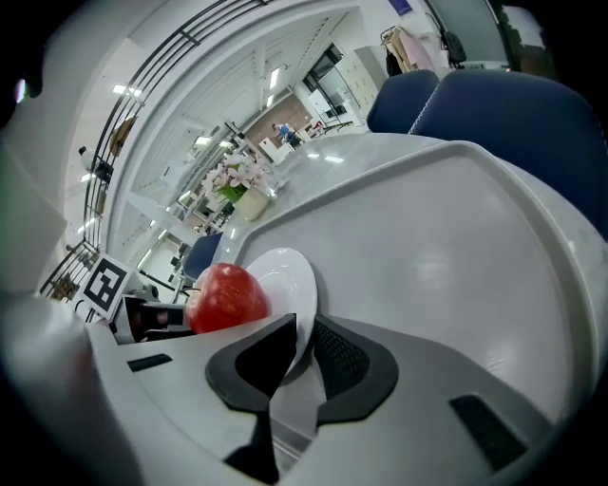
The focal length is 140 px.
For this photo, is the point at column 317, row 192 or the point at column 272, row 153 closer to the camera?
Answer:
the point at column 317, row 192
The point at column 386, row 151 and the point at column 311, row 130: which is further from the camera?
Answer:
the point at column 311, row 130
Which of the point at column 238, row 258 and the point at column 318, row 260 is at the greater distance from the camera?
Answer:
the point at column 238, row 258
